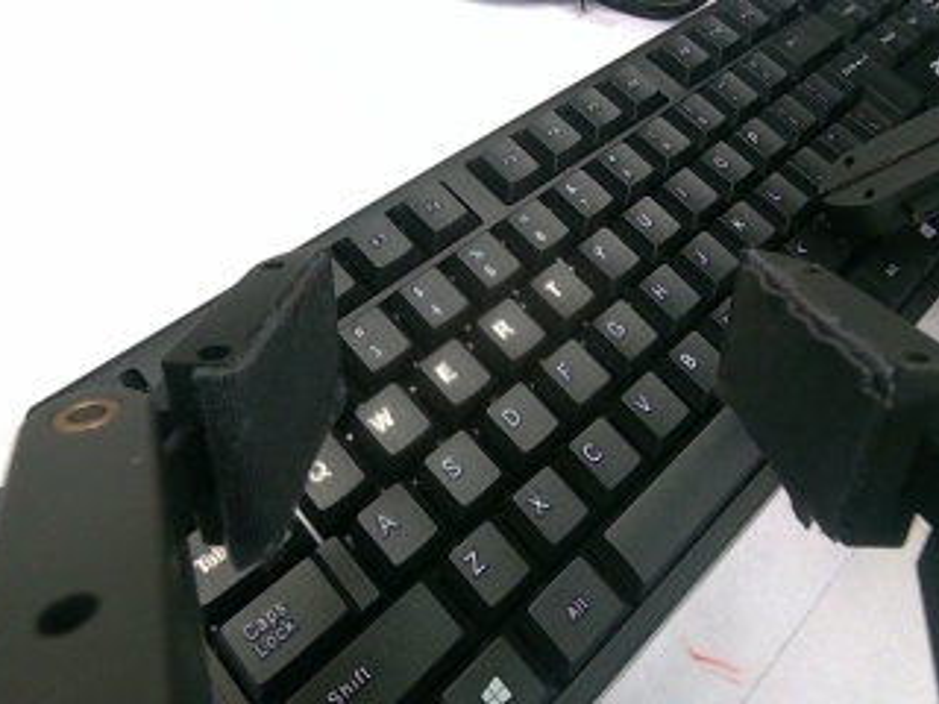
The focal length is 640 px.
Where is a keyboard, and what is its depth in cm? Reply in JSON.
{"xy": [538, 476], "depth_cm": 14.6}
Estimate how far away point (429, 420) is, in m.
0.148
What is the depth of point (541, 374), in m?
0.158
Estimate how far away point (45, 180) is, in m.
0.188
